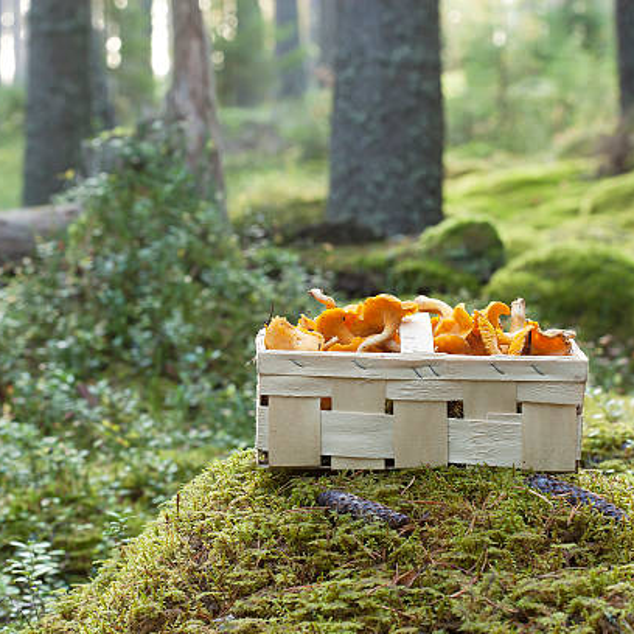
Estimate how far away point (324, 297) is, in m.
2.51
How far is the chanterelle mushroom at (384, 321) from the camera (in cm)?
245.5
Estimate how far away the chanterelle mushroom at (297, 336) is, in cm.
238.7
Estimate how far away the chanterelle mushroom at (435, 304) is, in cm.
268.9
